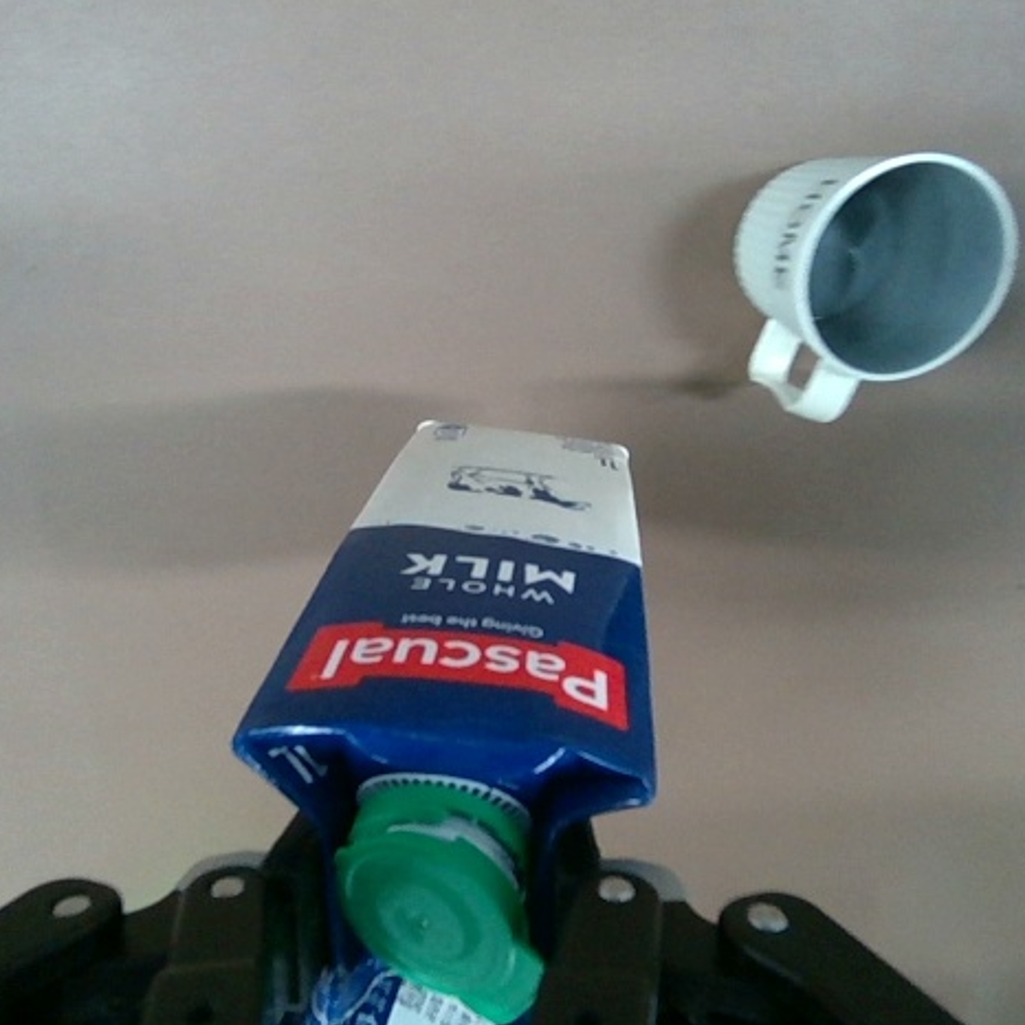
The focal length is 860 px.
Would shifting the handle a little to the left in the picture bring it closer to the green cap at column 434, row 858 there? -> Yes
After mirroring the image left-to-right, would the green cap at column 434, row 858 sit to the right or left of the cup? -> Right
From one position equally far from both, which of the cup or the green cap at column 434, row 858 would still fit entirely in the frame at a tighter zoom? -> The green cap
For a grab at the centre of this view, which way would the grab be too far relative to the handle, left or right? -> Left
If you slide a card upward over the picture from the bottom, which of the green cap at column 434, row 858 or the cup disappears later? -> The cup
If a claw at its widest opening fit the cup with no room to spare, could it pick up the green cap at column 434, row 858? -> Yes
